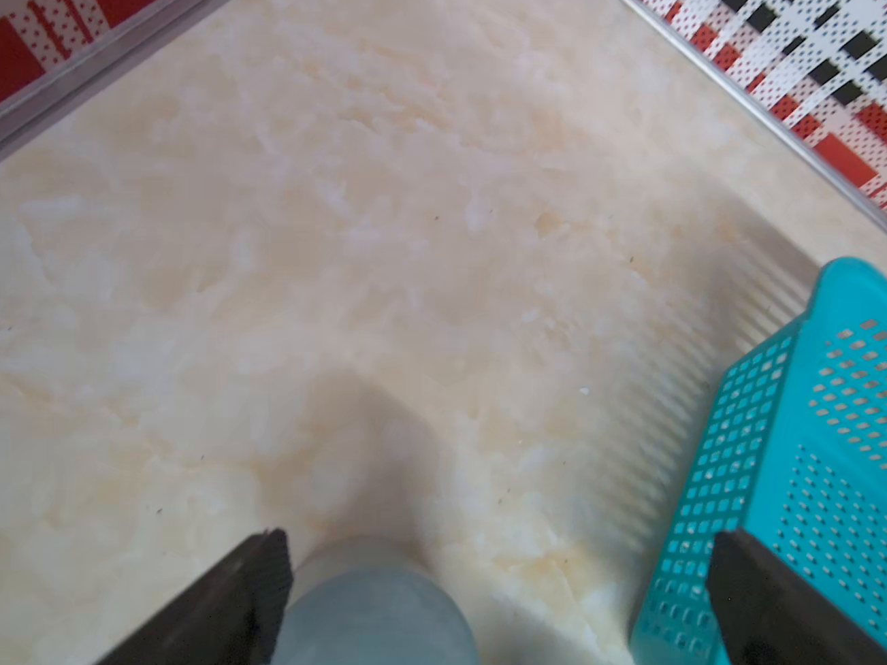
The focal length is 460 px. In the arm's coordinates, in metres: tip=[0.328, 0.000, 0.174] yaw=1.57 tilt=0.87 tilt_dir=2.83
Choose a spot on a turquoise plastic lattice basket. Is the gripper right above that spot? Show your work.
Turquoise plastic lattice basket: pixel (886, 465)
Spot straight below the gripper: (389, 509)
Gap right in the image ≈ 0.351 m
Gap up in the image ≈ 0.019 m
Image right, in the arm's axes = (cos(yaw), sin(yaw)) = (cos(1.57), sin(1.57)) = (0.001, 1.000)
Image up, in the arm's axes = (-sin(yaw), cos(yaw)) = (-1.000, 0.001)
Move = gap right × image right + gap up × image up = 0.351 × (0.001, 1.000) + 0.019 × (-1.000, 0.001) = (-0.019, 0.351) m
Goal = tip + move = (0.328, 0.000) + (-0.019, 0.351) = (0.309, 0.351) m
Distance to move = √((-0.019)² + 0.351²) = 0.352 m
Lined up (within 0.02 m)? 0.352 ≥ 0.02, so no
